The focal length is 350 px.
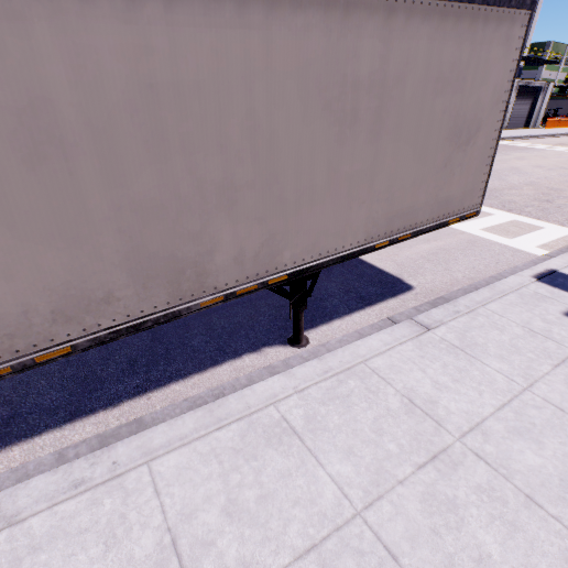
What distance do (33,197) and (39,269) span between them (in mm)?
532

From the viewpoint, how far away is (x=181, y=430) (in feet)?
10.7

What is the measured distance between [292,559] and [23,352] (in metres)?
2.54

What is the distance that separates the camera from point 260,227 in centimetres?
352

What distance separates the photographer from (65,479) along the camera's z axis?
281 centimetres

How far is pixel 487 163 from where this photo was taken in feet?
17.2

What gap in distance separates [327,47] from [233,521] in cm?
396

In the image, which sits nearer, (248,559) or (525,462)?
(248,559)

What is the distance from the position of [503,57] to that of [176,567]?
626 centimetres

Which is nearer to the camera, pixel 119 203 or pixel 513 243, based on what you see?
pixel 119 203

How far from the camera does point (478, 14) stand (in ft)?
12.9

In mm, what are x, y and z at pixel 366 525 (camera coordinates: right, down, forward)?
(605, 1784, 2616)

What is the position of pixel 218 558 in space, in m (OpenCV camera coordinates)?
(-0.45, 1.87, 2.40)

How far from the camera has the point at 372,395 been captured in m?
3.76

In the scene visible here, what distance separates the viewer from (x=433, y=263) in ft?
24.5

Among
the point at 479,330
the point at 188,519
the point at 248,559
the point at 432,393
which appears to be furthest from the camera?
the point at 479,330

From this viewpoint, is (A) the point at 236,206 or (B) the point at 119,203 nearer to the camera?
(B) the point at 119,203

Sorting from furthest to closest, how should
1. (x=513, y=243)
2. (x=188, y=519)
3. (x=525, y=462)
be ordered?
(x=513, y=243), (x=525, y=462), (x=188, y=519)

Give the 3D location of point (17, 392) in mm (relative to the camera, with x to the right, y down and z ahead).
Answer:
(-3036, 1231, 3969)

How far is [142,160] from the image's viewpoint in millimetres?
2678

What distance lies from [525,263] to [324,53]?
21.6ft

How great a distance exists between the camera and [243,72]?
2820 millimetres

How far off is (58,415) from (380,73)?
16.0 ft
